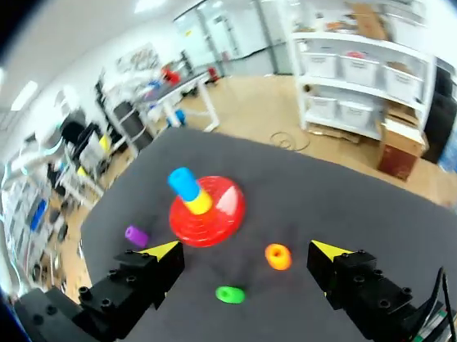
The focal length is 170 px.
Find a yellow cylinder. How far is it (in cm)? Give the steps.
Pixel: (201, 203)
Edge pixels: (190, 210), (209, 195)
Size in the image = sqrt((209 - 190)**2 + (210 - 195)**2) = 24 px
Actual size ~ 4.9 cm
Depth = focal length * actual size / size in the image = 170 * 4.9 / 24 = 34.7 cm
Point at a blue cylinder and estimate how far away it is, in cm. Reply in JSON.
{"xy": [182, 181], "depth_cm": 28.3}
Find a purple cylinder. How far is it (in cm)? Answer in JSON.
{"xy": [134, 234], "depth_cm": 31.9}
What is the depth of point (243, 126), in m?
1.769
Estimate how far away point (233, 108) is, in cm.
210.6
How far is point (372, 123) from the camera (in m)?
1.130
